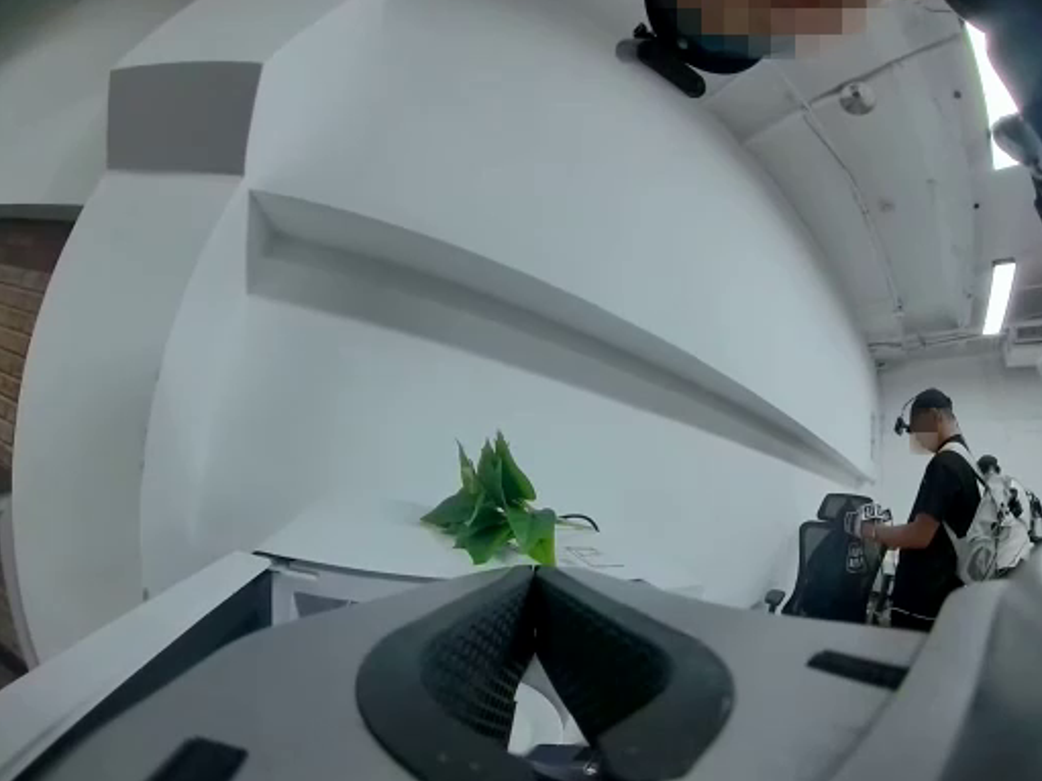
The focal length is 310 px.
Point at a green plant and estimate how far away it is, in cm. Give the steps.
Position in the image: (490, 512)
Edges: (456, 537), (534, 485)
Size in pixels = √((534 − 456)² + (537 − 485)²) = 94 px
Physical size ≈ 9.9 cm
Distance = focal length × physical size ÷ size in pixels = 310 × 9.9 ÷ 94 = 32.6 cm
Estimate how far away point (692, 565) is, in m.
1.070
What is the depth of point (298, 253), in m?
0.533
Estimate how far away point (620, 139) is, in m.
0.759
